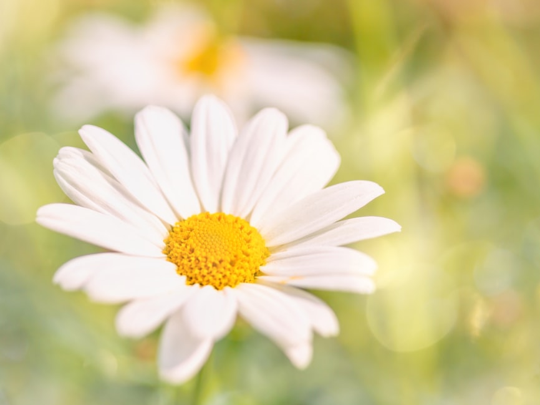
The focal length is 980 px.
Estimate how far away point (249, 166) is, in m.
0.143
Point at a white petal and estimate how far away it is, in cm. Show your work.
Pixel: (96, 229)
Edges: (38, 209), (161, 251)
Size in pixels = √((161 - 38)² + (251 - 209)²) = 130 px
Actual size ≈ 1.6 cm
Distance from the camera = focal length × actual size / size in pixels = 980 × 1.6 / 130 = 12.1 cm
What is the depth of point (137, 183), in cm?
13.4
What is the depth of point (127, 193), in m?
0.133
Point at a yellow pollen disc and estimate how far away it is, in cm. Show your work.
Pixel: (215, 249)
Edges: (165, 243), (267, 256)
Size in pixels = √((267 - 165)² + (256 - 243)²) = 103 px
Actual size ≈ 1.4 cm
Distance from the camera = focal length × actual size / size in pixels = 980 × 1.4 / 103 = 13.3 cm
